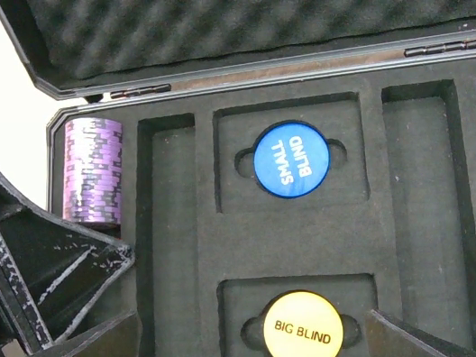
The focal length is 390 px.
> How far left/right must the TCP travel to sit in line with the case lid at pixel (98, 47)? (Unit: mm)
102 to the left
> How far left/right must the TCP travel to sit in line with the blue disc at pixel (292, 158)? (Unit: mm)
26 to the right
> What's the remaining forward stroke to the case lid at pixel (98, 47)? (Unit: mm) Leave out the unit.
187
